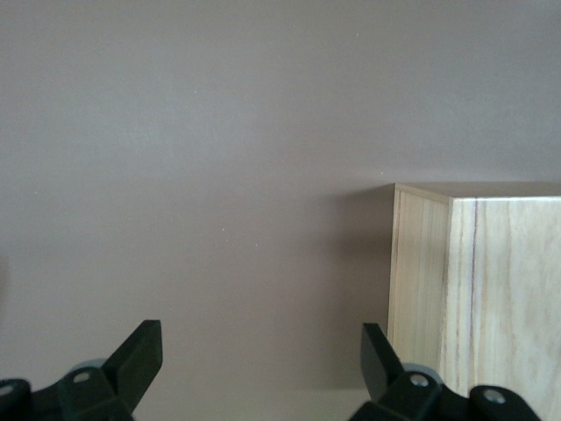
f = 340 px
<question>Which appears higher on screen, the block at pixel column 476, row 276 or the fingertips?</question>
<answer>The block at pixel column 476, row 276</answer>
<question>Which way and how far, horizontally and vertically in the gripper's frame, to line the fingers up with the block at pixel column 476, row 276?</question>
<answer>24.6 centimeters right / 3.6 centimeters down</answer>
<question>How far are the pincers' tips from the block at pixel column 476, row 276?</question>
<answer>Approx. 35.0 centimeters</answer>
